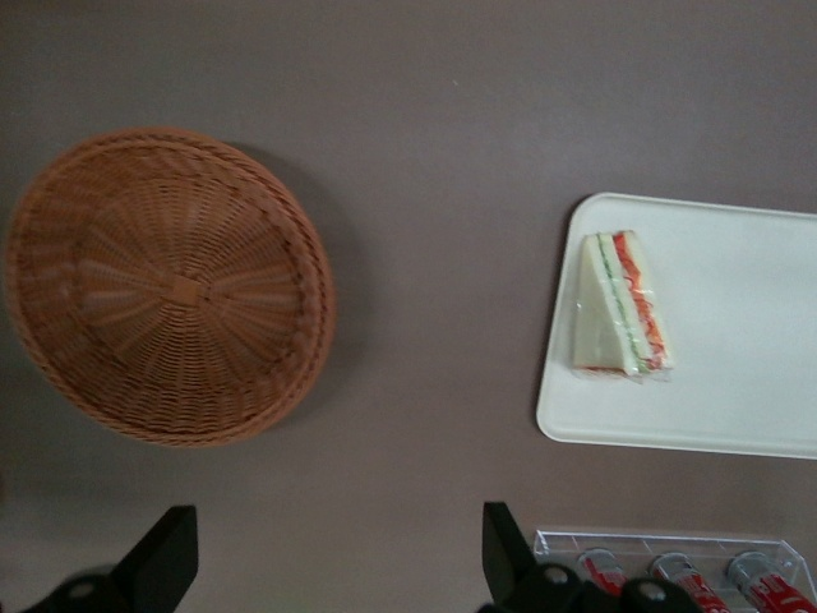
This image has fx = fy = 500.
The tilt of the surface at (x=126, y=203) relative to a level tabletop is 5°.
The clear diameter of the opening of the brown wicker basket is 0.274 m.
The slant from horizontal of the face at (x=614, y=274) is 50°.
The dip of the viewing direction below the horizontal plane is 76°.
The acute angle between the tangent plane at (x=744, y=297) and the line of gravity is 89°.
